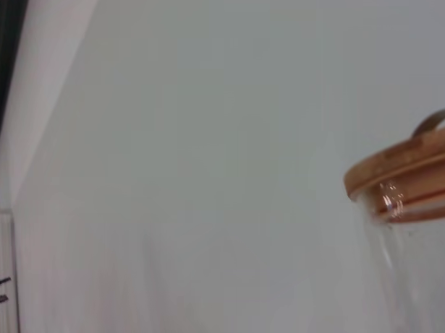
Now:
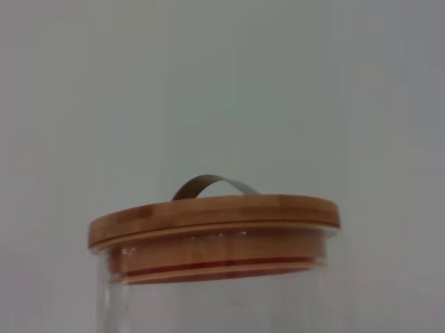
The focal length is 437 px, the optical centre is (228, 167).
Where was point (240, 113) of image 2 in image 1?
[441, 53]
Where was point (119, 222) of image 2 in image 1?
[387, 158]
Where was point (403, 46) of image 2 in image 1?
out of view
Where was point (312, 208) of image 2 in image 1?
out of view
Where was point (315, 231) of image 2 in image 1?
out of view
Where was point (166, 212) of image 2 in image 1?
[437, 139]
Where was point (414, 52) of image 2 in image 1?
out of view
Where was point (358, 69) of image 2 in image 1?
out of view
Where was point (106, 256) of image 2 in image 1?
[373, 192]
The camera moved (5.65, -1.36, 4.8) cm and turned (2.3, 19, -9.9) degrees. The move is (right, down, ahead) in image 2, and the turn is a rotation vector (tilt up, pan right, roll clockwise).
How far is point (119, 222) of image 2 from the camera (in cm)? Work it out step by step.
Match in image 1: (387, 158)
Lens distortion: small
Corrected for the turn = (387, 158) rotated by (-2.3, -19, 9.9) degrees = (234, 189)
Disparity in x = 234 - 119 = 115 px
Pixels from centre = 234 - 228 = 6 px
Depth = (focal length * move right - pixels from centre * move ahead) / disparity = (437 * 5.65 - 6 * 4.8) / 115 = (2469.05 - 28.8) / 115 = 2440.25 / 115 = 21.2 cm
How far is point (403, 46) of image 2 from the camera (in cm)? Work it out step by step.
Match in image 1: out of view, so can't triangulate
Depth by eye ~ 35.8 cm
